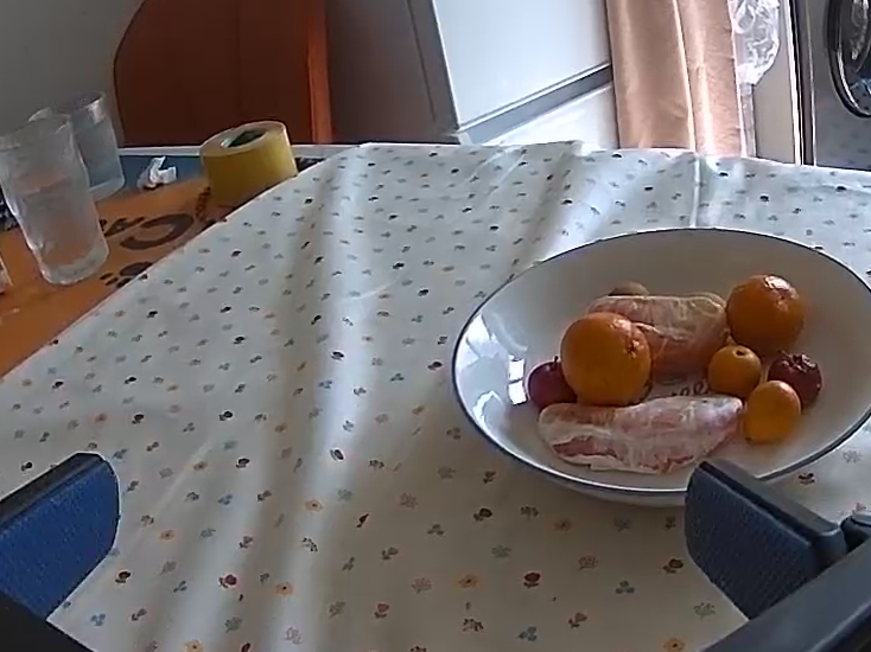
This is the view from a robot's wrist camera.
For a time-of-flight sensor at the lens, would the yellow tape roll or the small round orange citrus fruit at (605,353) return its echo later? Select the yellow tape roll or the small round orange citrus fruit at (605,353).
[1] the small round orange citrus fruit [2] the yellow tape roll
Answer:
[2] the yellow tape roll
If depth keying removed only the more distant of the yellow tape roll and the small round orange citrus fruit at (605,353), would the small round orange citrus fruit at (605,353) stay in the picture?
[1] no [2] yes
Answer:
[2] yes
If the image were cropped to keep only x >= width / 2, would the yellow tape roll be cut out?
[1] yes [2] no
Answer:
[1] yes
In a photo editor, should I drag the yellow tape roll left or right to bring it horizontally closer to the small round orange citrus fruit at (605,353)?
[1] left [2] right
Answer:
[2] right
